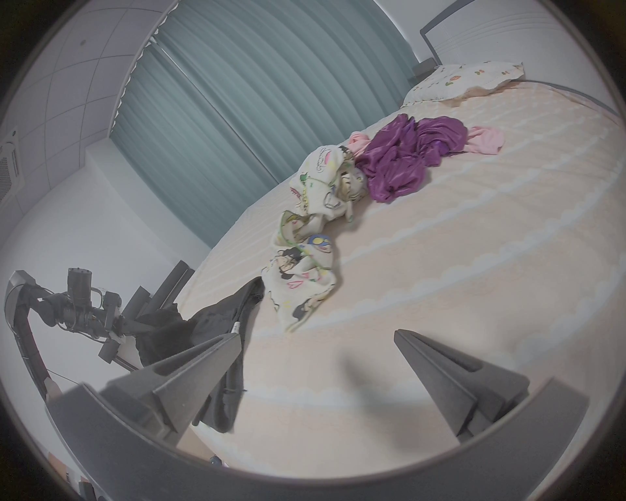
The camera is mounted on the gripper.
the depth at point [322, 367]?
about 5.1 in

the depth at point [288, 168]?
about 60.8 in

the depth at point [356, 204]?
about 11.7 in

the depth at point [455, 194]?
about 6.4 in

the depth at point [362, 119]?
about 46.0 in

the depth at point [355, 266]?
about 7.7 in

